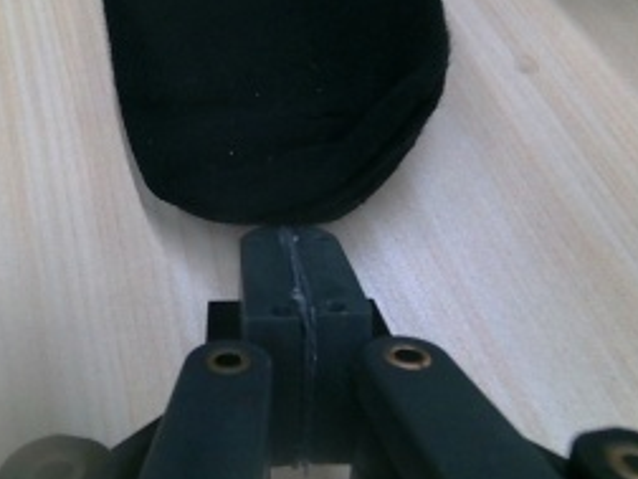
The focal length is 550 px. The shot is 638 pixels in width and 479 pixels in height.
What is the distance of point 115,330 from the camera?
111mm

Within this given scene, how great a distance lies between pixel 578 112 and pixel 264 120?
0.076 m

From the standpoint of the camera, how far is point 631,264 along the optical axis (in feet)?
0.406

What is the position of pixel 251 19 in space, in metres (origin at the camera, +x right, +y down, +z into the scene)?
(-0.017, -0.056, 0.138)

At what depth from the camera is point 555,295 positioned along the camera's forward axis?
0.120 meters

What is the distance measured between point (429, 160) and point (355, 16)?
39mm

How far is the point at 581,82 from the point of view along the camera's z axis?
0.145 meters

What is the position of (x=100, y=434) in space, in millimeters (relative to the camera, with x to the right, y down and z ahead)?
(-42, 38, 102)

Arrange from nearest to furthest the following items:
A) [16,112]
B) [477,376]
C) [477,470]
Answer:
[477,470] < [477,376] < [16,112]

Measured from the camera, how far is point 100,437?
101 millimetres

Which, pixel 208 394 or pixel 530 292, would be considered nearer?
pixel 208 394

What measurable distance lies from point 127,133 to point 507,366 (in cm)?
9.9

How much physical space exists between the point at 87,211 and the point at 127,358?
3.7 centimetres

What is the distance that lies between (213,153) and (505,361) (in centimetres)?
7.1

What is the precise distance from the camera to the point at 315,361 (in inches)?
2.81

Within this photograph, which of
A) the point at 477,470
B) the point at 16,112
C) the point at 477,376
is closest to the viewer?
the point at 477,470

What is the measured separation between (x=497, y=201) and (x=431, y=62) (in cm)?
3.4

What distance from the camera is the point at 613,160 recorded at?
0.443 feet

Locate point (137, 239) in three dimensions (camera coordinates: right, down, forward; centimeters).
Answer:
(-4.1, 0.0, 12.0)

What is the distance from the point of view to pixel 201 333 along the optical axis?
0.112m

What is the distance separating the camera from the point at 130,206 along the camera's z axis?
12.4 centimetres

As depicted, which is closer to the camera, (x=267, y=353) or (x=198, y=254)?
(x=267, y=353)

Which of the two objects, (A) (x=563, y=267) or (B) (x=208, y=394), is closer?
(B) (x=208, y=394)
